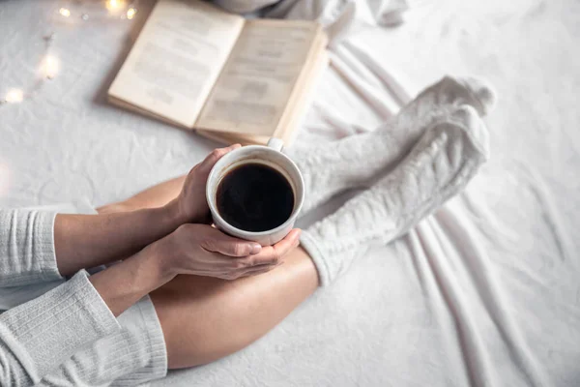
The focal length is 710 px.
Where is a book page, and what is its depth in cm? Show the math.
Location: (259, 77)
Opposite edges: (220, 131), (299, 21)
Apparent span = sqrt((299 - 220)**2 + (131 - 21)**2) = 135 px
Real span ~ 18.2 cm
Distance = focal length * real span / apparent span = 710 * 18.2 / 135 = 95.7 cm
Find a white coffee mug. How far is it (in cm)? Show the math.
Location: (270, 161)
Opposite edges: (254, 241), (259, 145)
Apparent span = sqrt((259 - 254)**2 + (241 - 145)**2) = 96 px
Real span ~ 8.8 cm
Distance = focal length * real span / apparent span = 710 * 8.8 / 96 = 65.1 cm
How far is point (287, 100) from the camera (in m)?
0.94
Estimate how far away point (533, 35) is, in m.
1.10
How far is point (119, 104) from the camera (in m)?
0.96
